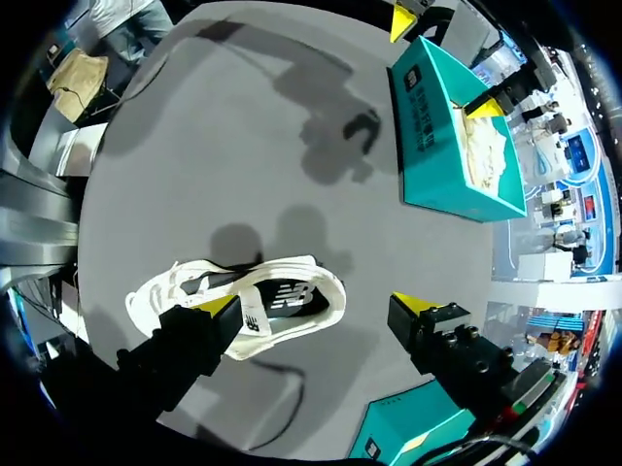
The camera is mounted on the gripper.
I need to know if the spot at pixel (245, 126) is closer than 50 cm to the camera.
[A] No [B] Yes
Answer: B
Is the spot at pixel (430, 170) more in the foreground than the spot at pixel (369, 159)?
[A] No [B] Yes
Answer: B
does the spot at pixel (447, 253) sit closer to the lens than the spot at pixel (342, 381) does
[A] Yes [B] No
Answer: B
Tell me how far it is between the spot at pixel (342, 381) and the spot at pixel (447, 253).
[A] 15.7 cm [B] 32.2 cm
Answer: B
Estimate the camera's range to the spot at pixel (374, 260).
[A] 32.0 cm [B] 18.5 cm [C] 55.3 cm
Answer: A
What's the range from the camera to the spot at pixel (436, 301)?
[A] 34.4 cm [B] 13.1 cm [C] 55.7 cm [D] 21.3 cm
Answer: A
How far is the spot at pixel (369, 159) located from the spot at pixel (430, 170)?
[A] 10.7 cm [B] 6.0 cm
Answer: A
